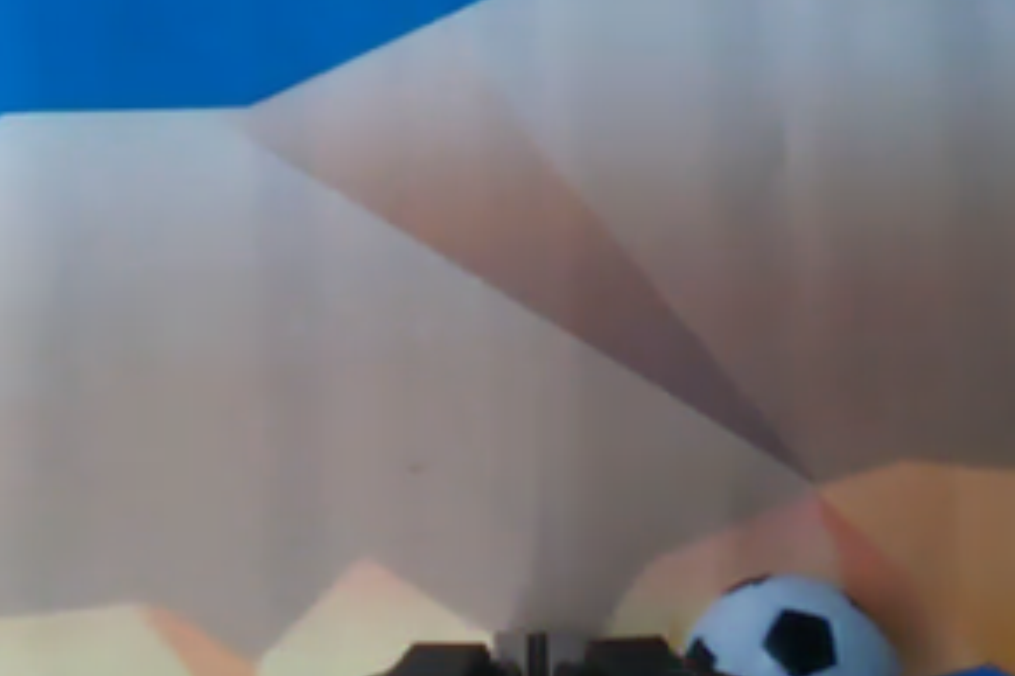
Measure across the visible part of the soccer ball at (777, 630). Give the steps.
True size ≈ 3.0 cm
Opposite edges: (712, 609), (896, 668)
Size in the image = √((896 - 712)² + (668 - 609)²) = 193 px
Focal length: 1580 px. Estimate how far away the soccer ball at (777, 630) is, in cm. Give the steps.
Distance = focal length × true size / size in the image = 1580 × 3.0 / 193 = 24.6 cm
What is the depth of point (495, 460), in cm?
27.5
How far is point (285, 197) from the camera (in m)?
0.279
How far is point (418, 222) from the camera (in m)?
0.279
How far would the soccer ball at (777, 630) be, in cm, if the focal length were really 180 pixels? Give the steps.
Distance = focal length × true size / size in the image = 180 × 3.0 / 193 = 2.8 cm
